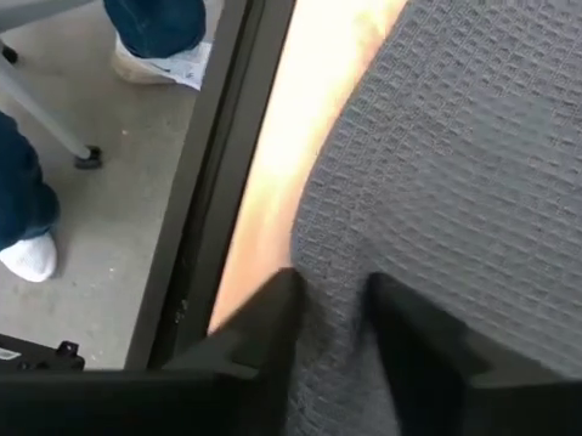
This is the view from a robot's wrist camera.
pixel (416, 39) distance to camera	0.102 m
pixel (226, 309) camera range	0.102 m
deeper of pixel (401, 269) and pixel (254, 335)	pixel (401, 269)
